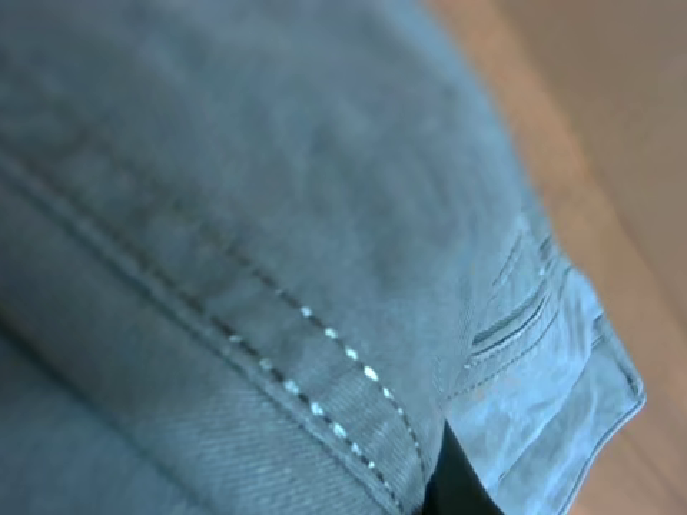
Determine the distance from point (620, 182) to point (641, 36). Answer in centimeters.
The distance is about 14.1 cm.

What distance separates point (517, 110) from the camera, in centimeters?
Roughly 35.9 cm.

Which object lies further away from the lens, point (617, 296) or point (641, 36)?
Point (617, 296) is farther.

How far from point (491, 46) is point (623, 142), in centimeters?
Estimated: 14.0 cm.

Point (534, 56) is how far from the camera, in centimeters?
It's 36.2 cm away.

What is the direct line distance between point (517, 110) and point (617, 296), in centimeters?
That's roughly 21.0 cm.

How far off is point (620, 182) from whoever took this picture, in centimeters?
Estimated at 40.3 cm.

